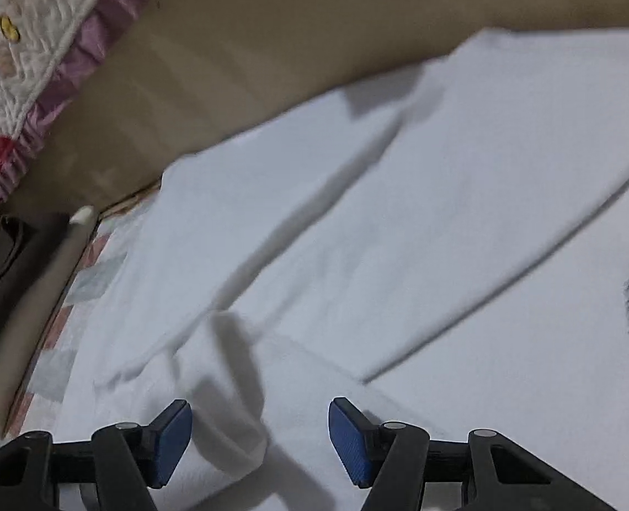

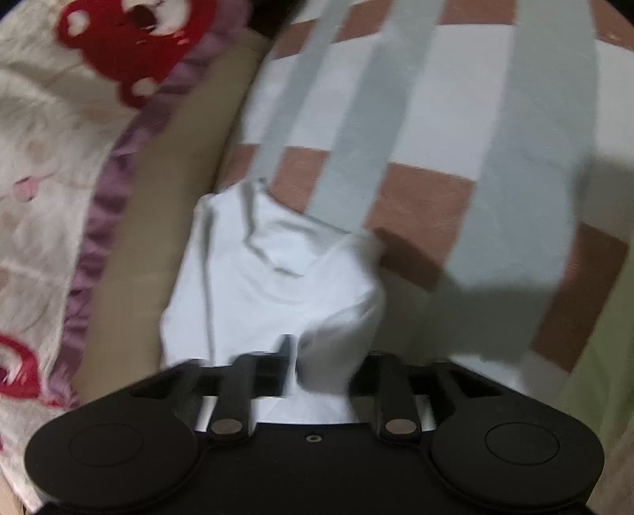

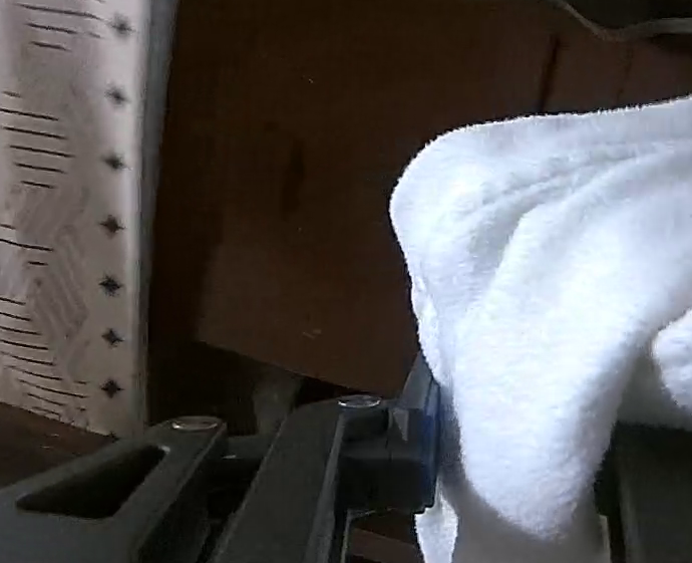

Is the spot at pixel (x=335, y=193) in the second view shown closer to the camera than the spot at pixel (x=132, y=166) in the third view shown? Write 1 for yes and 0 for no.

1

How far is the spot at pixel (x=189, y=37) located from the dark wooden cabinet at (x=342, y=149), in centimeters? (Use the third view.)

approx. 15.4 cm

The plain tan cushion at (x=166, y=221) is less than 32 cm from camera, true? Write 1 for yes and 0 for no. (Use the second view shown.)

0

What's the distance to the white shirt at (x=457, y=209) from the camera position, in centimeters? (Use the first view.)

approx. 21.3 cm

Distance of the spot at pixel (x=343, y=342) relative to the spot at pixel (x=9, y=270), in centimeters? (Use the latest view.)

approx. 30.0 cm

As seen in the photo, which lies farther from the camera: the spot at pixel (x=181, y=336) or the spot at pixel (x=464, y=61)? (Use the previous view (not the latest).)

the spot at pixel (x=181, y=336)

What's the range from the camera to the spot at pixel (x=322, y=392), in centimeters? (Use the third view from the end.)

approx. 17.3 cm

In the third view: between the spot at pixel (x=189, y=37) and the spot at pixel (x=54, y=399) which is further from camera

the spot at pixel (x=54, y=399)

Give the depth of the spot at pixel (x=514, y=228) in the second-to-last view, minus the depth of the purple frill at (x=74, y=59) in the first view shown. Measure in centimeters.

-25.0 cm

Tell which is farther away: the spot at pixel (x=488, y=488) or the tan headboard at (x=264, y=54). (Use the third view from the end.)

the tan headboard at (x=264, y=54)

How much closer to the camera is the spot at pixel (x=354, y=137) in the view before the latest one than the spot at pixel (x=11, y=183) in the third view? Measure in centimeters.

34.5 cm

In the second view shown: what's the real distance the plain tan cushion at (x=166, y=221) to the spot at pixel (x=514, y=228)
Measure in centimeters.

approx. 44.9 cm

